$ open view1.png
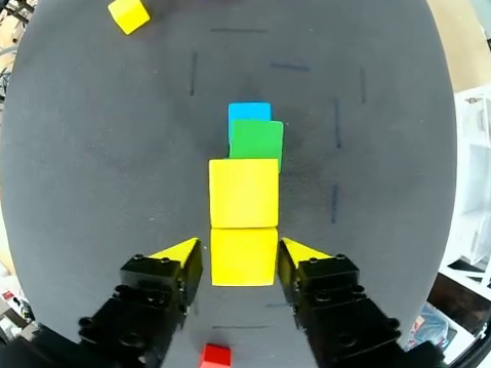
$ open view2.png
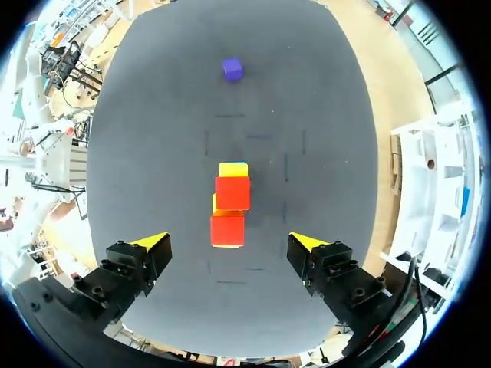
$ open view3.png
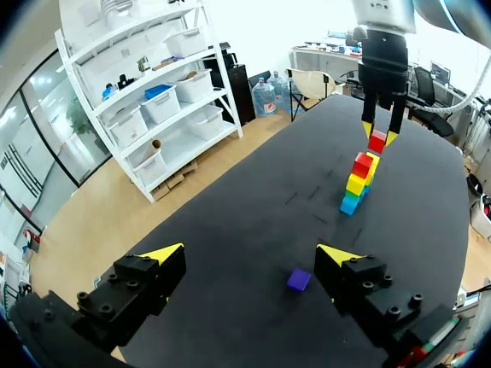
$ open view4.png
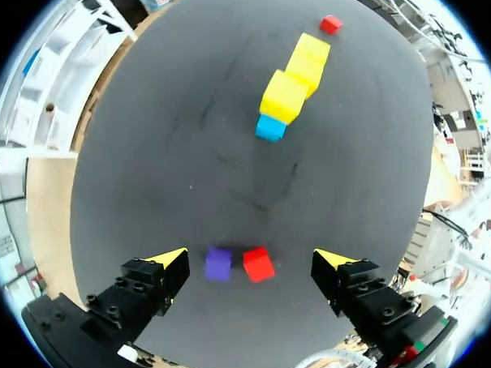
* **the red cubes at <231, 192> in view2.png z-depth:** 0.143 meters.
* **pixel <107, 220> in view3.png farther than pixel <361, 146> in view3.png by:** 1.027 meters.
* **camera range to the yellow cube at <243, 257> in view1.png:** 0.097 meters.
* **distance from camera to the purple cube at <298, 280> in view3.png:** 0.240 meters.
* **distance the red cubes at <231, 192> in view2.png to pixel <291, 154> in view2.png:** 0.155 meters.
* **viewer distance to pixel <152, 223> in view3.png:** 1.347 meters.
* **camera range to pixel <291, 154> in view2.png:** 0.254 meters.
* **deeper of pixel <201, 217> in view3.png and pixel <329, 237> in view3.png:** Pixel <201, 217> in view3.png.
